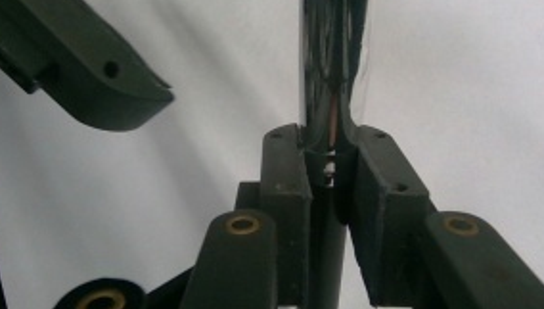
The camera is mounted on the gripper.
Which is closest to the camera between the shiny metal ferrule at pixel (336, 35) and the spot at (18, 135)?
Out of the shiny metal ferrule at pixel (336, 35) and the spot at (18, 135), closest to the camera is the shiny metal ferrule at pixel (336, 35).

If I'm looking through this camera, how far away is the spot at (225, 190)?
The distance from the camera to the spot at (225, 190) is 18.3 cm.

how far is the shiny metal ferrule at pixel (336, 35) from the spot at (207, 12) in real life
The Euclidean distance from the spot at (207, 12) to the shiny metal ferrule at pixel (336, 35) measures 17.6 cm.

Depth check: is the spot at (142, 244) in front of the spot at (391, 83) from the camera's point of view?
yes

